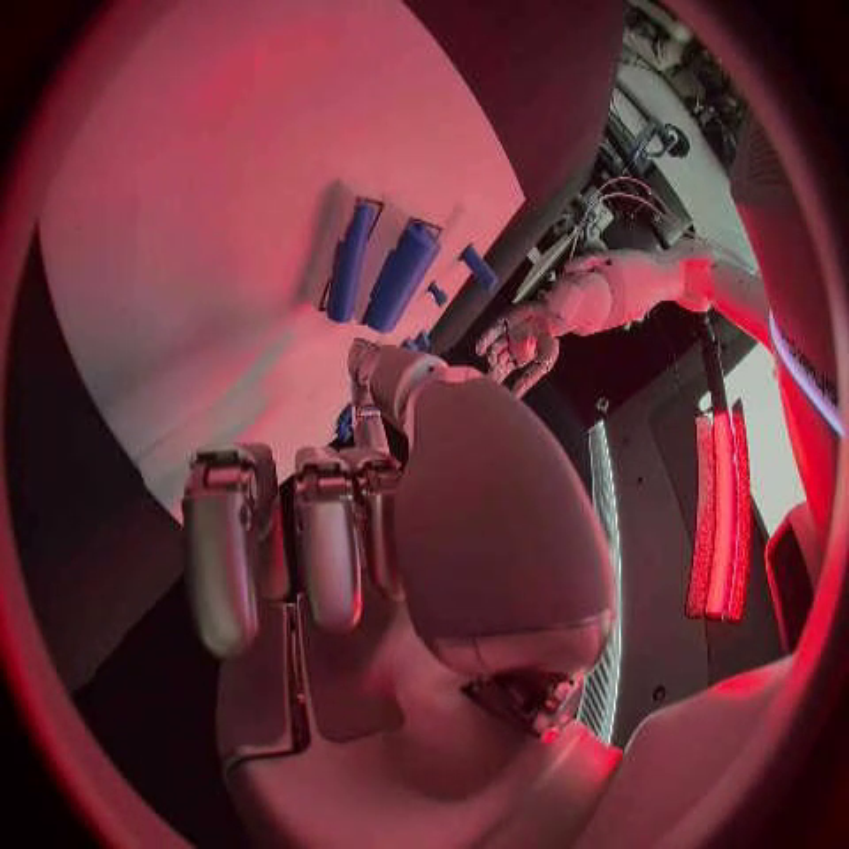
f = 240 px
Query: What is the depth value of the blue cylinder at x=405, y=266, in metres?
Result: It's 0.128 metres away.
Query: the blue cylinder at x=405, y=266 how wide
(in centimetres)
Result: Around 2.3 centimetres across.
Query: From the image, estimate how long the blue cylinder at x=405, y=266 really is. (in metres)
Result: close to 0.061 metres
